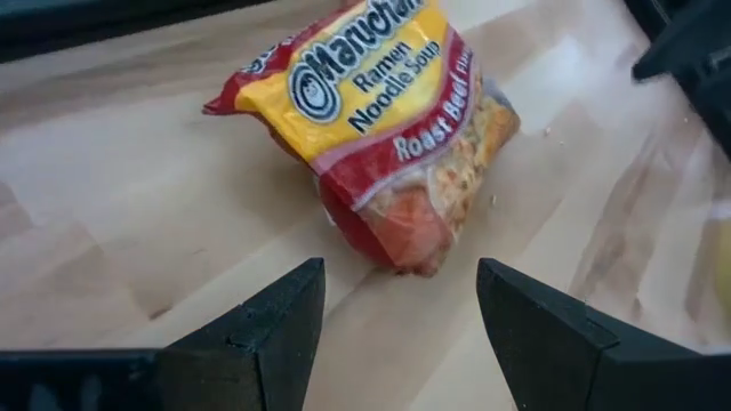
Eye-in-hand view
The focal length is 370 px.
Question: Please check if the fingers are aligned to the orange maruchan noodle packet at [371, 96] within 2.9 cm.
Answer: nope

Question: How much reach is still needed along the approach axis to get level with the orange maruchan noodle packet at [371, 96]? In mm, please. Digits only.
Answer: 55

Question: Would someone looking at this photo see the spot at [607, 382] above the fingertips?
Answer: nope

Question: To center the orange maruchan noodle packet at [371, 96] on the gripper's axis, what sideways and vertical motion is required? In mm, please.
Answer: 9 to the left and 47 up

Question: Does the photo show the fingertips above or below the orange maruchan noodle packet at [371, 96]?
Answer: below

